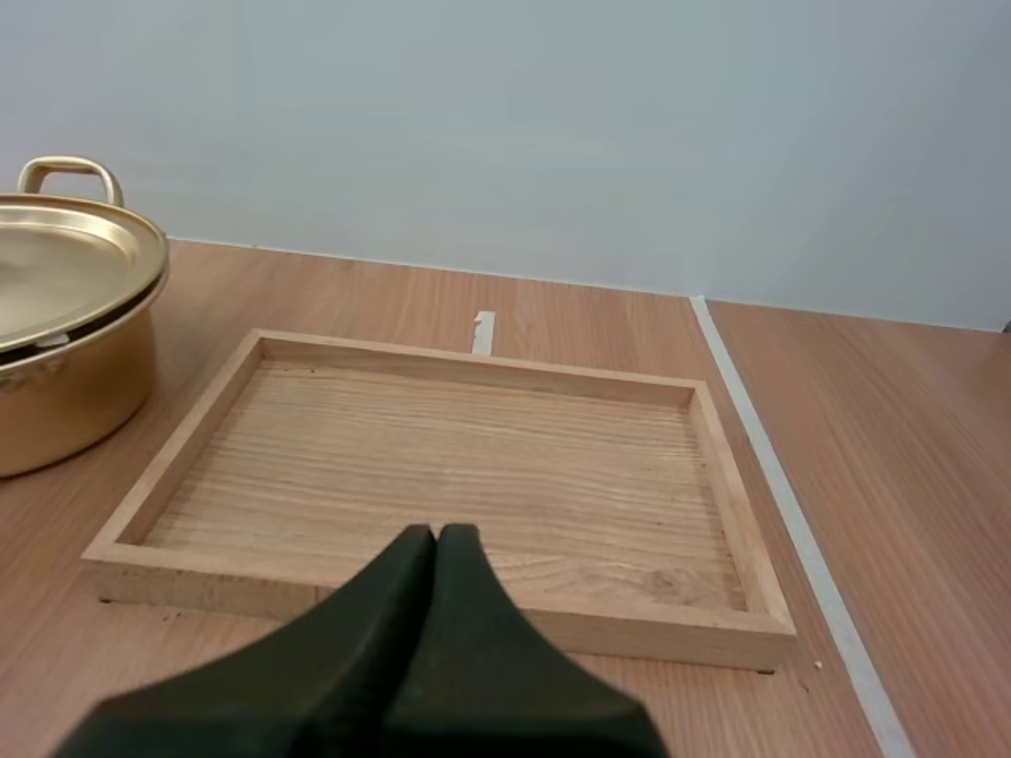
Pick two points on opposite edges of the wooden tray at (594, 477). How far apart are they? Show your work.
Real size ≈ 25.9 cm
Opposite edges: (154, 461), (756, 529)
Size in pixels = √((756 - 154)² + (529 - 461)²) = 606 px
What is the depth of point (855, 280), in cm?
47.9
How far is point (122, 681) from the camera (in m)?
0.21
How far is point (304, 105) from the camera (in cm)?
41.6
